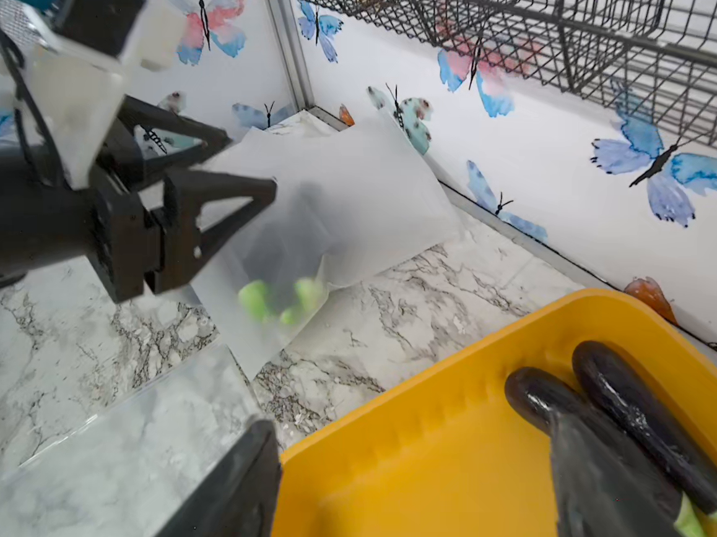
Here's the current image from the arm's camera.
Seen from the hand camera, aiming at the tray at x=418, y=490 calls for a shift down.
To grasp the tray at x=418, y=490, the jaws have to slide right.
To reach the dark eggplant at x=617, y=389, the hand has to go right.
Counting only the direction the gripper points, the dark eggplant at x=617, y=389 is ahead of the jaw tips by 182 mm.
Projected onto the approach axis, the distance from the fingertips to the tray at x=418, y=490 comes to 145 mm.
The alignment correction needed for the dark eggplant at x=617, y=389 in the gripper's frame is 173 mm to the right and 188 mm down.
